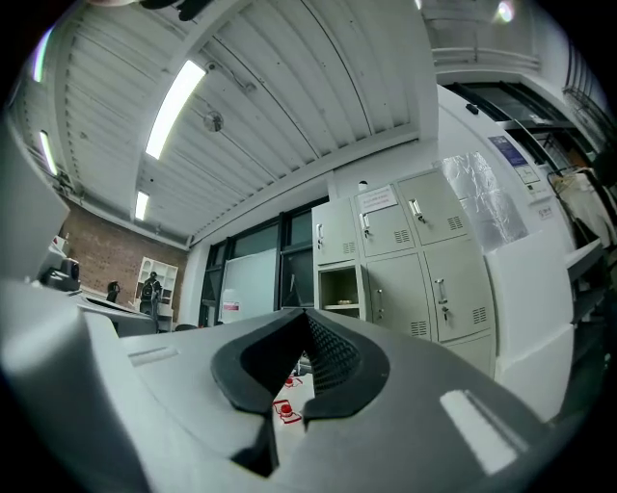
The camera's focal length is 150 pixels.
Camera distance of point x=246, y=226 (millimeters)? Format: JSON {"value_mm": 2794}
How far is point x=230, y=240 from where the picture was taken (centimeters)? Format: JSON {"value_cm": 315.7}
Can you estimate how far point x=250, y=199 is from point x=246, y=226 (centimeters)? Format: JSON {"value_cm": 61.4}
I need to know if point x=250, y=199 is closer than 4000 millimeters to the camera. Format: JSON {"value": true}
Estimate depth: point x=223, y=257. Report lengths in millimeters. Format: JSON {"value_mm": 2961}
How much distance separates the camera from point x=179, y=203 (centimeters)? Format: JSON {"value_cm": 236.4}
